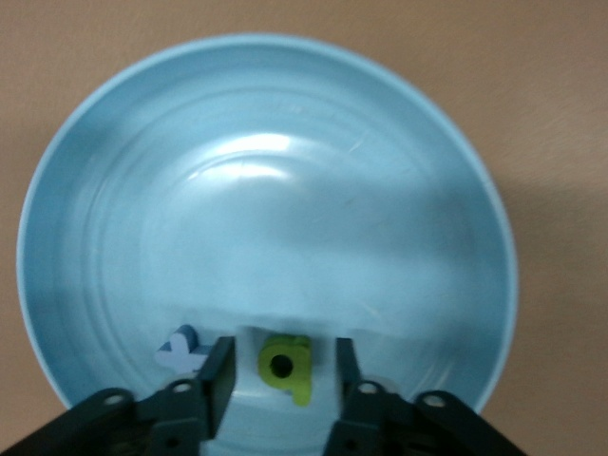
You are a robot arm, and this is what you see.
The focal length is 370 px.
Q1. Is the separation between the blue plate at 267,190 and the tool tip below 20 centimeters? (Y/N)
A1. Y.

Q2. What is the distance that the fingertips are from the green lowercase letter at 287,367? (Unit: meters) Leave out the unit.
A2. 0.006

